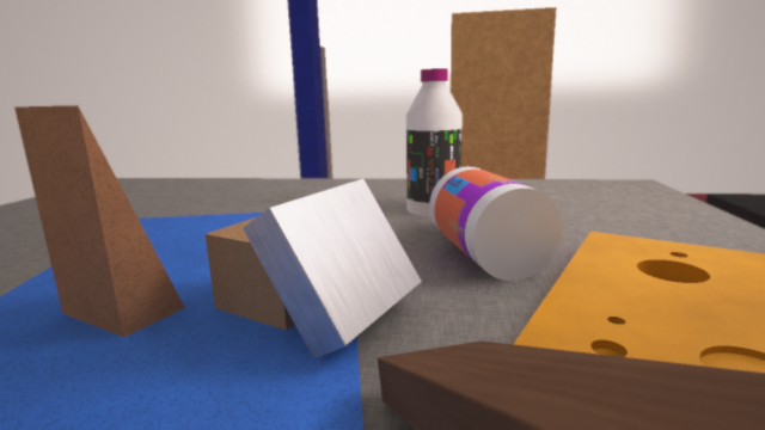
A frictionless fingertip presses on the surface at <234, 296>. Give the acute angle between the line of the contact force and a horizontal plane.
roughly 0 degrees
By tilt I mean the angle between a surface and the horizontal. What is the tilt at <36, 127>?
roughly 90 degrees
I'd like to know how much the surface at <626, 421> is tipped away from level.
roughly 27 degrees
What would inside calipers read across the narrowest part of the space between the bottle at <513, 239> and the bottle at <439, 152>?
roughly 40 millimetres
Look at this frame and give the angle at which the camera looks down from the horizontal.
roughly 15 degrees
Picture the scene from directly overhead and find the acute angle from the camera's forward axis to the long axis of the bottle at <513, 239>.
roughly 11 degrees
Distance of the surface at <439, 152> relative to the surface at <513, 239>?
roughly 186 millimetres
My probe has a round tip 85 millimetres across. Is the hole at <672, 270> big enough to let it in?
no
